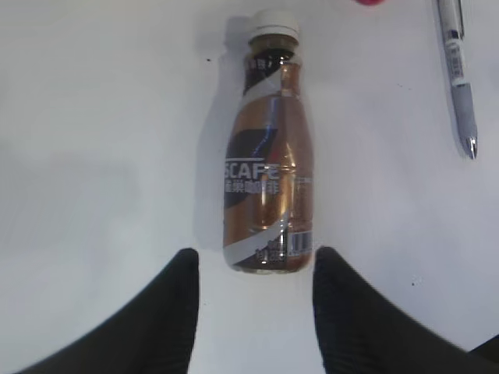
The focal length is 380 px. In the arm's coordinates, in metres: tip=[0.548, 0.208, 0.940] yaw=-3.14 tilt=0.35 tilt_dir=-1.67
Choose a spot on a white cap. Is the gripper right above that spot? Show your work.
White cap: pixel (269, 21)
Going straight down, the gripper lands at: (247, 225)
Gap right in the image ~ 0.013 m
Gap up in the image ~ 0.126 m
Image right, in the arm's axes = (cos(yaw), sin(yaw)) = (cos(-3.14), sin(-3.14)) = (-1.000, -0.002)
Image up, in the arm's axes = (-sin(yaw), cos(yaw)) = (0.002, -1.000)
Move = gap right * image right + gap up * image up = 0.013 * (-1.000, -0.002) + 0.126 * (0.002, -1.000) = (-0.013, -0.126) m
New position = tip + move = (0.548, 0.208) + (-0.013, -0.126) = (0.535, 0.082) m
Distance to move = sqrt((-0.013)**2 + (-0.126)**2) = 0.127 m
Lined up (within 0.02 m)? 0.127 >= 0.02, so no
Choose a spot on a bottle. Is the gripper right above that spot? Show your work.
Bottle: pixel (269, 159)
Going straight down, the gripper lands at: (247, 225)
Gap right in the image ~ 0.013 m
Gap up in the image ~ 0.039 m
Image right, in the arm's axes = (cos(yaw), sin(yaw)) = (cos(-3.14), sin(-3.14)) = (-1.000, -0.002)
Image up, in the arm's axes = (-sin(yaw), cos(yaw)) = (0.002, -1.000)
Move = gap right * image right + gap up * image up = 0.013 * (-1.000, -0.002) + 0.039 * (0.002, -1.000) = (-0.013, -0.039) m
New position = tip + move = (0.548, 0.208) + (-0.013, -0.039) = (0.535, 0.169) m
Distance to move = sqrt((-0.013)**2 + (-0.039)**2) = 0.041 m
Lined up (within 0.02 m)? 0.041 >= 0.02, so no
